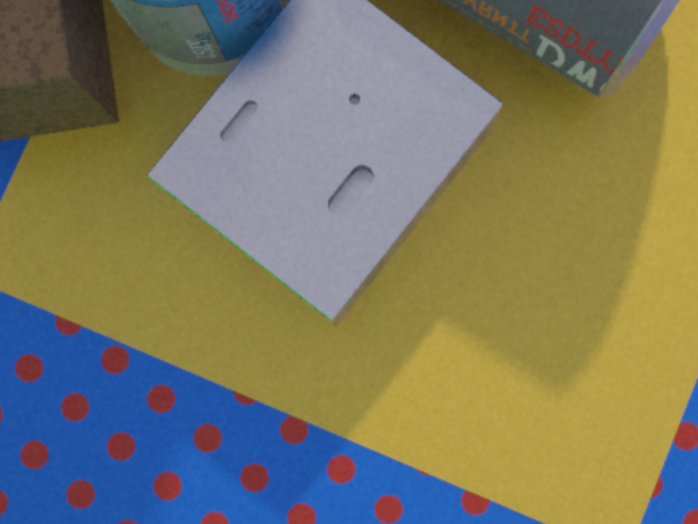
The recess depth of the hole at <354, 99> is 0.2 inches.
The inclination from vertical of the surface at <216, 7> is 0 degrees.
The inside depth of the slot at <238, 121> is 0.2 inches.
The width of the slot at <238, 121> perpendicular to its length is 0.2 inches.
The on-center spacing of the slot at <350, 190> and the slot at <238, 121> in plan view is 1.8 inches.
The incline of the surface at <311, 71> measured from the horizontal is 0 degrees.
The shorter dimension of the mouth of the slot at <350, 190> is 0.3 inches.
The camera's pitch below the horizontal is 83 degrees.
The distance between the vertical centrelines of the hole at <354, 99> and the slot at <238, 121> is 1.6 inches.
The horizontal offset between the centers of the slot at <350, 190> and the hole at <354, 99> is 1.2 inches.
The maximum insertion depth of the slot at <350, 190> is 0.3 inches.
